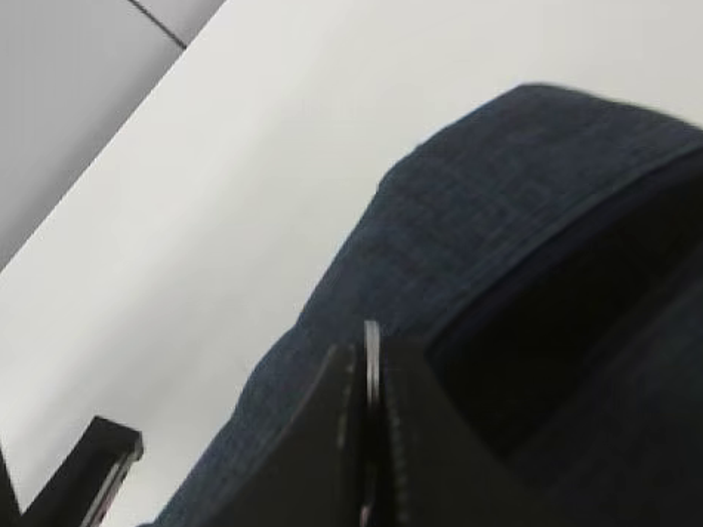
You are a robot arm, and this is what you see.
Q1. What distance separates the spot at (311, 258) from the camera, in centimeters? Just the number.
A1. 48.3

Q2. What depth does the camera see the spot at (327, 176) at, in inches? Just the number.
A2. 20.1

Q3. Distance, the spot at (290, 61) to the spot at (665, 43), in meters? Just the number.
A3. 0.302

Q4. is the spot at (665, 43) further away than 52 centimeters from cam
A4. No.

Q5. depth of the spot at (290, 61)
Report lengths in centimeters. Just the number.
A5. 60.0

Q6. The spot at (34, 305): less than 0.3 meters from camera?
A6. No.

